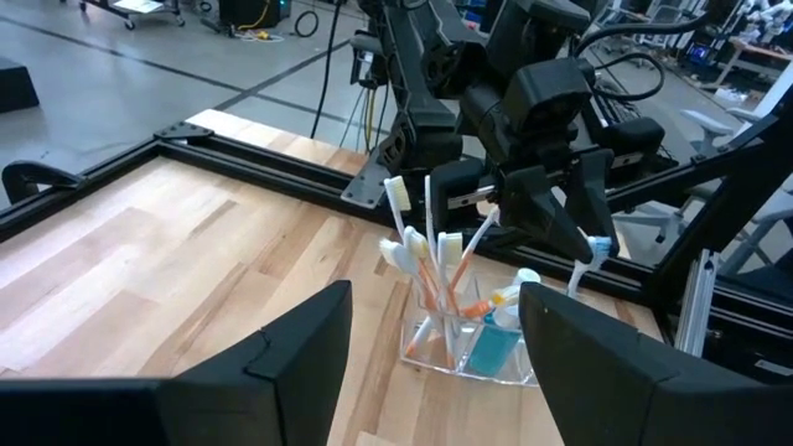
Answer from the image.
Query: The brush at (x=599, y=242), left of the hand or right of it? Return JSON.
Result: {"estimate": "right"}
